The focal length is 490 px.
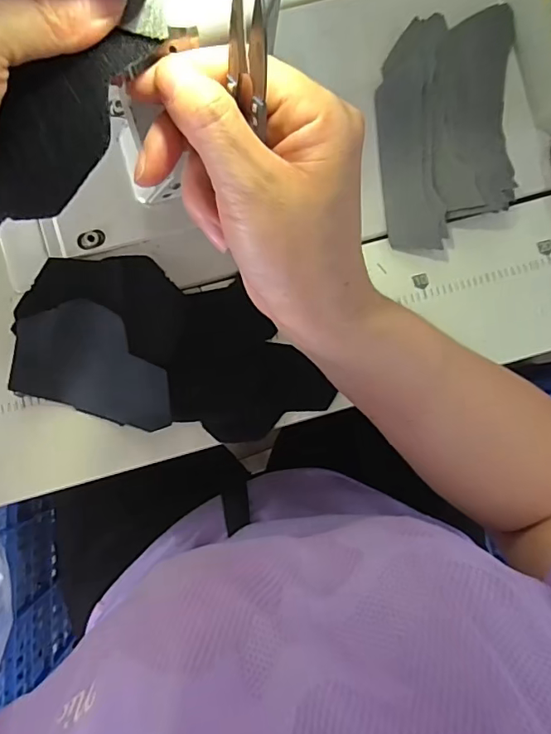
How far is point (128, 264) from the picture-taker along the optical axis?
0.342m

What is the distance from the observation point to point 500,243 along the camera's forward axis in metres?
0.375

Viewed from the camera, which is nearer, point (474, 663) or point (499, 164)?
point (474, 663)

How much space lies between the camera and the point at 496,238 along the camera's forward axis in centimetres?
37.6

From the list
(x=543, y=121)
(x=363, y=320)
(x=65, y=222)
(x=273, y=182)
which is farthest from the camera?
(x=543, y=121)

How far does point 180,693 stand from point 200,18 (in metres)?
0.242

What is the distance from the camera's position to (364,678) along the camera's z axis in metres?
0.180

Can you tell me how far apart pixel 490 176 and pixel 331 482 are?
0.280 metres

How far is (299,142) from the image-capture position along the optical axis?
7.01 inches

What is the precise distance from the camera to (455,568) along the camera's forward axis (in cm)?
20.7

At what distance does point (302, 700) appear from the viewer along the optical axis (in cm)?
17.4

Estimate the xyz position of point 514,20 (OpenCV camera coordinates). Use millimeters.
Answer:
(175, -254, 358)

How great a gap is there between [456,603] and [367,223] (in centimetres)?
26.4

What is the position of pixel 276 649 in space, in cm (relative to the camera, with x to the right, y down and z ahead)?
(0.0, 10.5, 18.6)

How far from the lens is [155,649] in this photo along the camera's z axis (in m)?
0.188

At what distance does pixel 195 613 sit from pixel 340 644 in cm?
5.7

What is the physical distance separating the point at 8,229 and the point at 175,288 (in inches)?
4.85

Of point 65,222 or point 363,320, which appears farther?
point 65,222

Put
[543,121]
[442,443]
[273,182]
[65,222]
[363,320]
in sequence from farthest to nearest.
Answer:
[543,121], [65,222], [442,443], [363,320], [273,182]

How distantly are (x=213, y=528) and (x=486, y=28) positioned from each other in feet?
1.447

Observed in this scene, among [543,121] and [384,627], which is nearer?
[384,627]

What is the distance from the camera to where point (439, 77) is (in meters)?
0.347

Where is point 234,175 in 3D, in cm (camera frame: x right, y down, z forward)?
(-1.4, -6.8, 17.1)
